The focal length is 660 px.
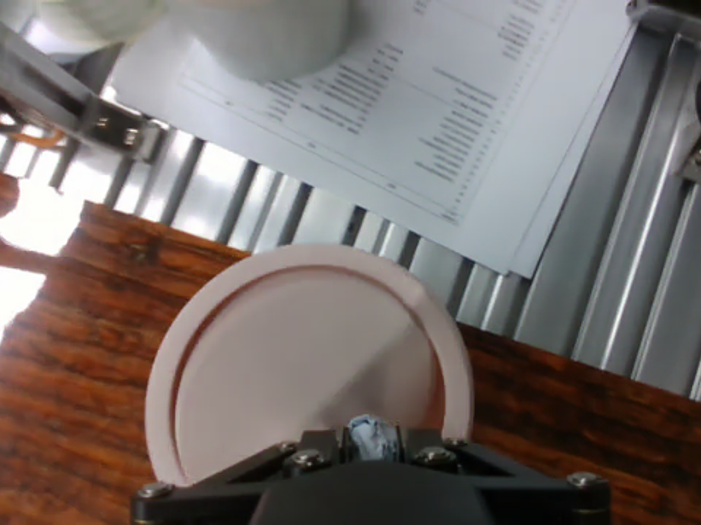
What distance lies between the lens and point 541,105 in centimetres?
43.4

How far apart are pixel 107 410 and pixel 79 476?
43 mm

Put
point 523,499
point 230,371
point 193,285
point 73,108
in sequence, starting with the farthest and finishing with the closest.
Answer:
1. point 193,285
2. point 73,108
3. point 230,371
4. point 523,499

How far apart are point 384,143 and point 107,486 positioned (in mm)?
280

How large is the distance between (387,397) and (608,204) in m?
0.24

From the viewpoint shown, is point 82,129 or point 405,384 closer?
point 405,384

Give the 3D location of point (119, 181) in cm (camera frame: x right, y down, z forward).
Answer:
(-15.3, -5.4, 44.5)

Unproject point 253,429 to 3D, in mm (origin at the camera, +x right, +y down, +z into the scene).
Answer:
(-38, 65, 259)

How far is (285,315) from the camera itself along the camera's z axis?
0.26 m

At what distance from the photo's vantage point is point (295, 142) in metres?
0.44

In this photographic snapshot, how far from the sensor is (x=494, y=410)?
1.359 ft

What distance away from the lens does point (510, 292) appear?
42.4 cm

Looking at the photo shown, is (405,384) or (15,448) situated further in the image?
(15,448)

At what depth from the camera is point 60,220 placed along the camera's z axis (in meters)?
0.44

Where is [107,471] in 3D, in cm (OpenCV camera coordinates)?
(-15.1, 13.1, 42.4)

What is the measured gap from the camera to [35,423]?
16.92 inches

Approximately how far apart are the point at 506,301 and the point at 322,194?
5.49 inches

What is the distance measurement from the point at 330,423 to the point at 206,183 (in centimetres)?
23.3

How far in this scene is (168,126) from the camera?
0.45 meters

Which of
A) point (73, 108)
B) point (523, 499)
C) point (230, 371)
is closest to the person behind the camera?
point (523, 499)

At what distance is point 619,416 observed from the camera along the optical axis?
0.41 metres

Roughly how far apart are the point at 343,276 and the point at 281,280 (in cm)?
2.5

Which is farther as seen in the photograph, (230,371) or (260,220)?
(260,220)
